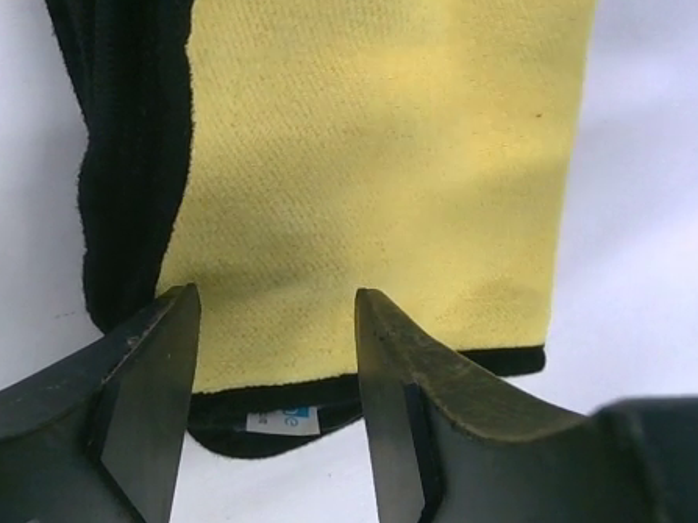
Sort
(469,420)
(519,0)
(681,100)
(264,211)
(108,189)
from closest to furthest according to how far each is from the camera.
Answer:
(469,420) → (108,189) → (264,211) → (519,0) → (681,100)

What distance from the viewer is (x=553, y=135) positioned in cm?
19.4

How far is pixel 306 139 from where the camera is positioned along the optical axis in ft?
0.476

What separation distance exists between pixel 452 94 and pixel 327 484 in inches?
5.31

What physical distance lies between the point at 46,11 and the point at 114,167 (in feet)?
0.126

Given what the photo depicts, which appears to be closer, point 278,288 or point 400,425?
point 400,425

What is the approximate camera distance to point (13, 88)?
0.407 ft

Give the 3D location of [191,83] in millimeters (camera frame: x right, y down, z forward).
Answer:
(-33, -37, 123)

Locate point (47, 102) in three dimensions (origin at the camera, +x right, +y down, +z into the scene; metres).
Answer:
(-0.067, -0.035, 0.128)

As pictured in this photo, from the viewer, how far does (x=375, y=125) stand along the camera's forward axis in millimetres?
155

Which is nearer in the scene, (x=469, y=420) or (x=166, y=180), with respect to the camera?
(x=469, y=420)

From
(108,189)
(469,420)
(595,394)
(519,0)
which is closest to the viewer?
(469,420)

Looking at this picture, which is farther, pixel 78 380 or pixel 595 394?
pixel 595 394

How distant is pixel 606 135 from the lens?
0.223 m

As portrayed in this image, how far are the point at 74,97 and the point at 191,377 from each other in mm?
68

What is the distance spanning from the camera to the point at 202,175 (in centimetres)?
13.5

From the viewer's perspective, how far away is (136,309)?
0.133 m

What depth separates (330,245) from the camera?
15.9 cm

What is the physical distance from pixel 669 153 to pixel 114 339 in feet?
0.736

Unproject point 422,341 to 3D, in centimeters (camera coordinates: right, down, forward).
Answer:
(1.2, 1.3, 10.6)

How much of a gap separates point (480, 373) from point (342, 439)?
0.410ft

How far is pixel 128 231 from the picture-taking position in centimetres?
12.5

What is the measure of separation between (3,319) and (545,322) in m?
0.167
